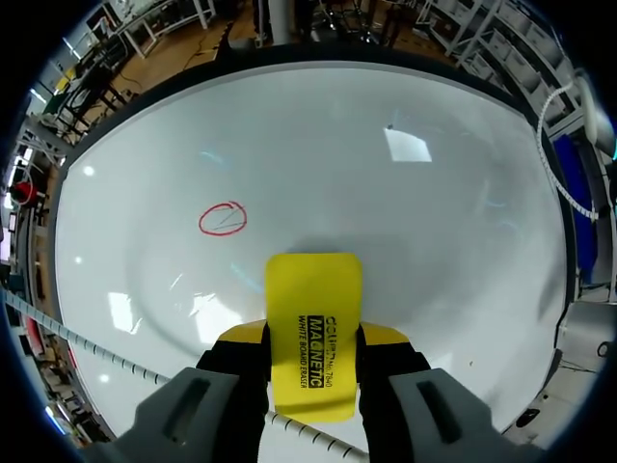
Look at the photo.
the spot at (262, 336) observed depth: 0.082m
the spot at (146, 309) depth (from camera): 0.118m
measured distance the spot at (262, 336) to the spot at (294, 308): 0.020m
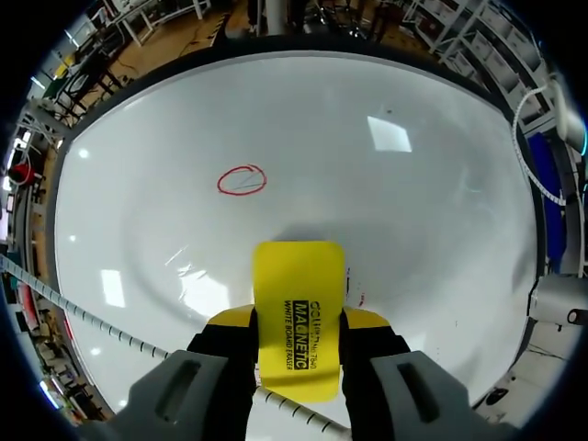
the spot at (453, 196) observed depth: 0.141m
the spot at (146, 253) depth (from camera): 0.127m
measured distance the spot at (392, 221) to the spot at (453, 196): 0.081m
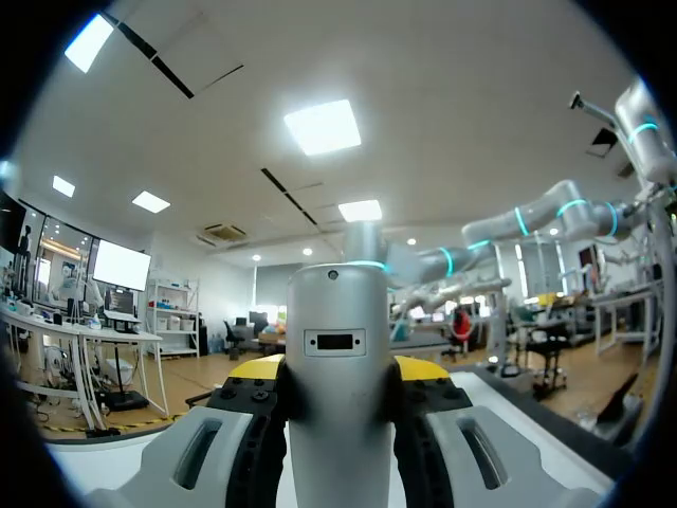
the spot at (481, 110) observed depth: 1.473m
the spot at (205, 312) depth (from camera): 4.512m
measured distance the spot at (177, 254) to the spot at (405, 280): 5.158m
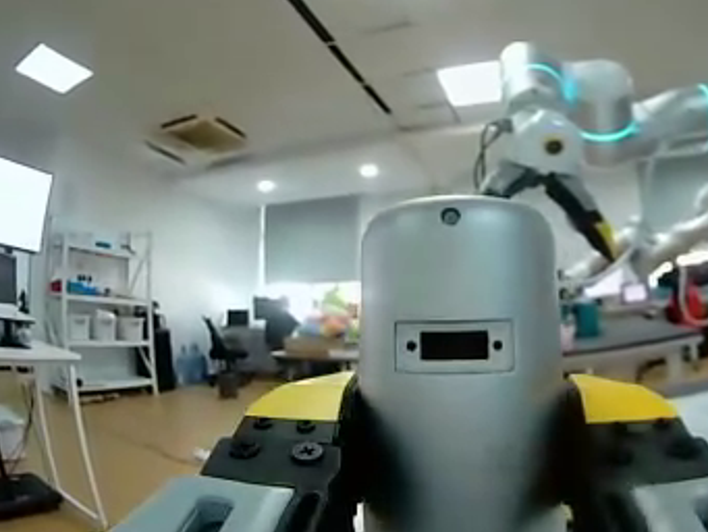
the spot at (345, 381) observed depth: 0.107m
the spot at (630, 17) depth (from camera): 2.080m
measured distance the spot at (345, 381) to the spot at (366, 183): 5.271m
